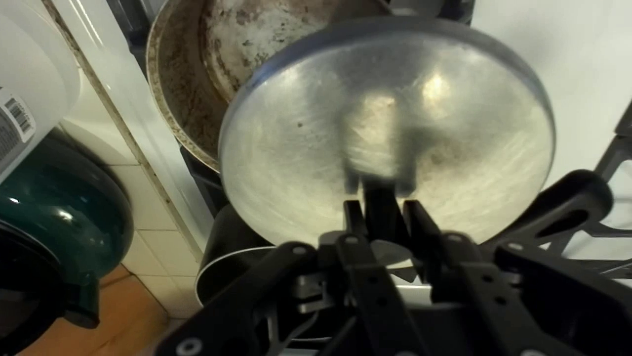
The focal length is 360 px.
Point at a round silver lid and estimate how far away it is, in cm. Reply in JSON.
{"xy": [398, 102], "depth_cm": 13.4}
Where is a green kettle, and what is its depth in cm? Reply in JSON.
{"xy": [66, 224], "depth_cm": 34.7}
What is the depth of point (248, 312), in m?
0.09
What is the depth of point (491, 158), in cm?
15.2
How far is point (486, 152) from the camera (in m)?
0.15
